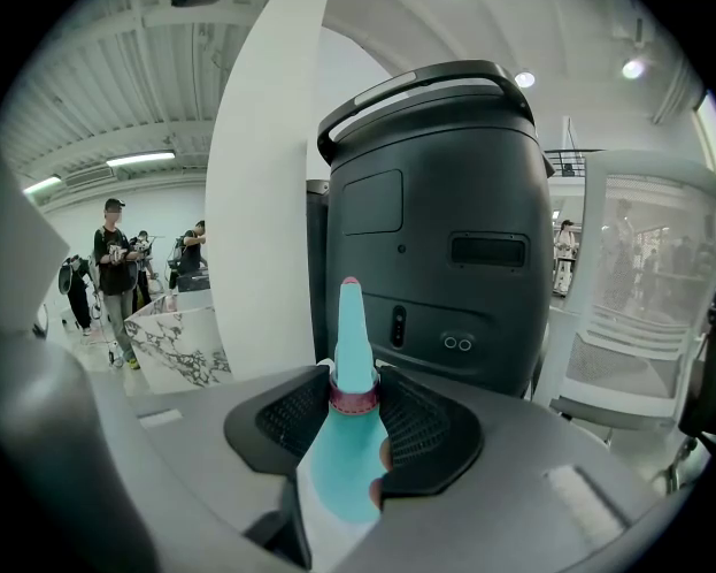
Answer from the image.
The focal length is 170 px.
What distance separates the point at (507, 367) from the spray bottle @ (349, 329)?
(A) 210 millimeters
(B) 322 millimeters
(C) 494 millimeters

B

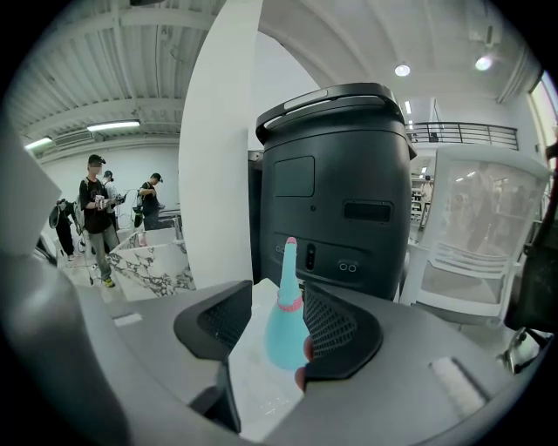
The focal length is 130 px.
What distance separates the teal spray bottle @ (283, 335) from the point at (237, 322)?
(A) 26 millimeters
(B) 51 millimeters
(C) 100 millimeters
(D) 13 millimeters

C

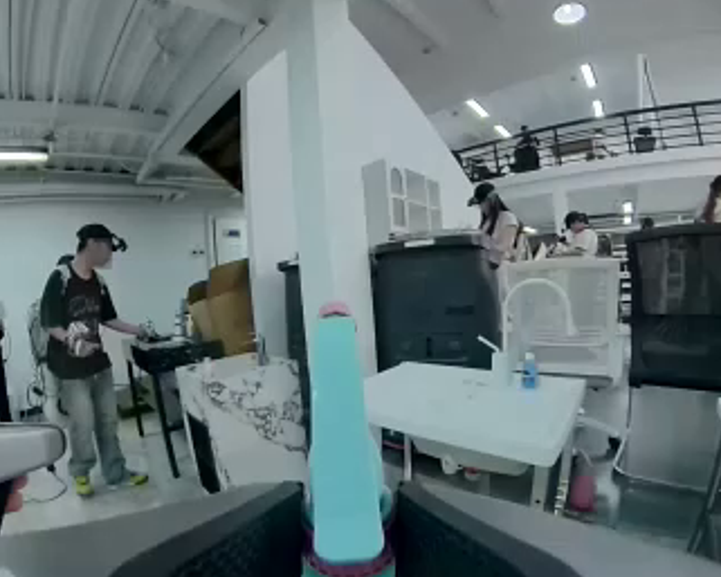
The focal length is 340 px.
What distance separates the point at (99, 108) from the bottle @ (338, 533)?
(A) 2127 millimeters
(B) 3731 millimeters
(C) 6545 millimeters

B

